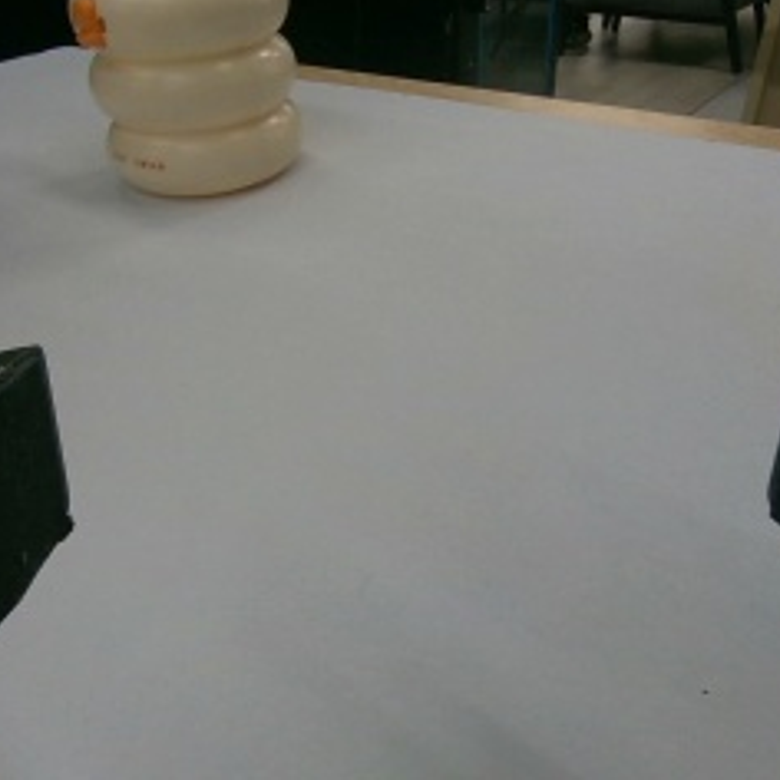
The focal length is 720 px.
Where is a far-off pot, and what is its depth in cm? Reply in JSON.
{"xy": [193, 87], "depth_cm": 32.8}
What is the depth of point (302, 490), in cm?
19.5
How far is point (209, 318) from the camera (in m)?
0.269
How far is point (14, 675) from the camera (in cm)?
15.5
